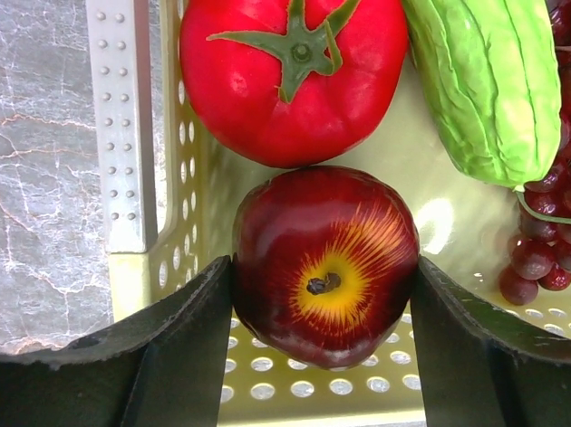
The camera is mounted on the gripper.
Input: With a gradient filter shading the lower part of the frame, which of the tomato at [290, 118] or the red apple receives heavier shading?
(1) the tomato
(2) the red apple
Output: (2) the red apple
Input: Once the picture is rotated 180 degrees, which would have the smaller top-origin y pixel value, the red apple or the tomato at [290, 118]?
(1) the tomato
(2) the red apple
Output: (2) the red apple
